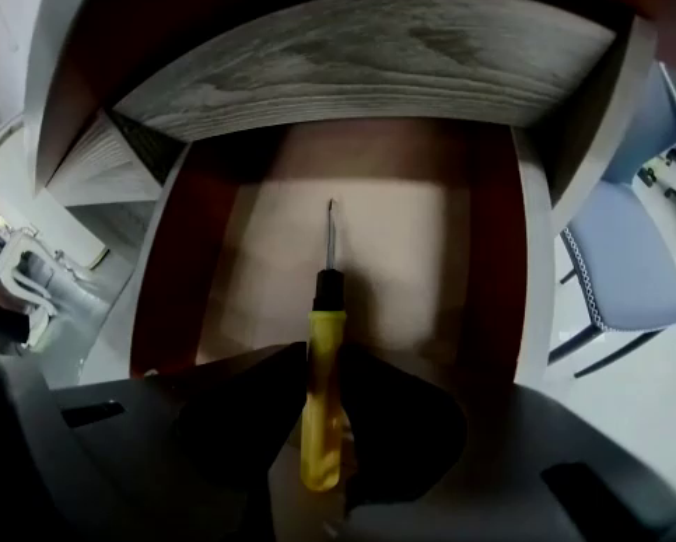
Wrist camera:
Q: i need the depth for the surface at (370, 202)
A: 5.4 in
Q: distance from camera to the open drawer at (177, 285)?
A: 5.0 in
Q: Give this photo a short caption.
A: Gripper with a screwdriver over an open drawer
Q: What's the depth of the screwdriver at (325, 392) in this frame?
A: 4.3 in
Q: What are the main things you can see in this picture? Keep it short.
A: A screwdriver, an open drawer, gripper jaws and a chair
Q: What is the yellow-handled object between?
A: The black gripper jaws
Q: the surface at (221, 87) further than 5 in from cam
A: no
